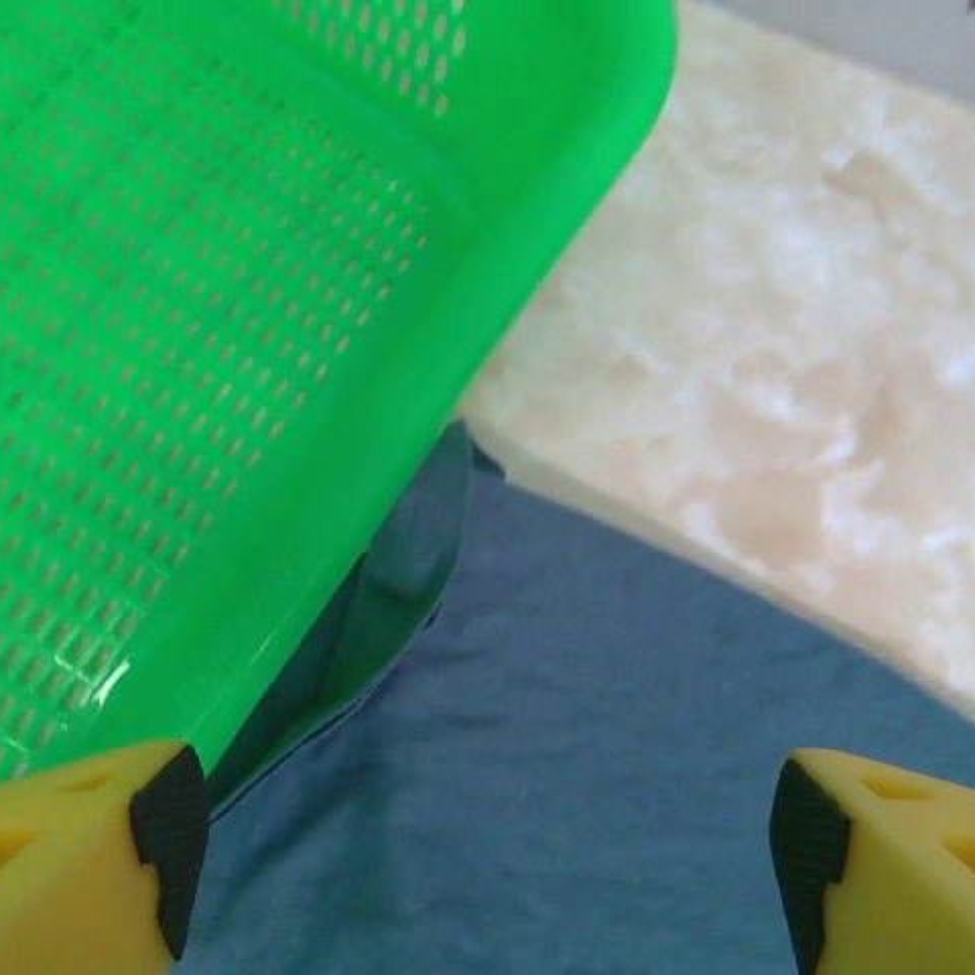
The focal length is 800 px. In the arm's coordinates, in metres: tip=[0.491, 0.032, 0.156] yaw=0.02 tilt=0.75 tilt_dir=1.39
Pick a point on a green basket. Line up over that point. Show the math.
Green basket: at (191, 263)
Where the gripper would land: (396, 748)
Gap right in the image ~ -0.070 m
Gap up in the image ~ 0.146 m
Image right, in the arm's axes = (cos(yaw), sin(yaw)) = (cos(0.02), sin(0.02)) = (1.000, 0.020)
Image up, in the arm's axes = (-sin(yaw), cos(yaw)) = (-0.020, 1.000)
Move = gap right * image right + gap up * image up = -0.070 * (1.000, 0.020) + 0.146 * (-0.020, 1.000) = (-0.073, 0.145) m
Goal = tip + move = (0.491, 0.032) + (-0.073, 0.145) = (0.418, 0.177) m
Distance to move = sqrt((-0.073)**2 + 0.145**2) = 0.162 m
Lined up before the move (within 0.02 m)? 0.162 >= 0.02, so no
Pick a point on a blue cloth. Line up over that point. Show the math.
Blue cloth: at (543, 801)
Where the gripper would land: (396, 748)
Gap right in the image ~ 0.043 m
Gap up in the image ~ -0.016 m
Image right, in the arm's axes = (cos(yaw), sin(yaw)) = (cos(0.02), sin(0.02)) = (1.000, 0.020)
Image up, in the arm's axes = (-sin(yaw), cos(yaw)) = (-0.020, 1.000)
Move = gap right * image right + gap up * image up = 0.043 * (1.000, 0.020) + (-0.016) * (-0.020, 1.000) = (0.043, -0.015) m
Goal = tip + move = (0.491, 0.032) + (0.043, -0.015) = (0.534, 0.017) m
Distance to move = sqrt(0.043**2 + (-0.015)**2) = 0.046 m
Lined up before the move (within 0.02 m)? 0.046 >= 0.02, so no
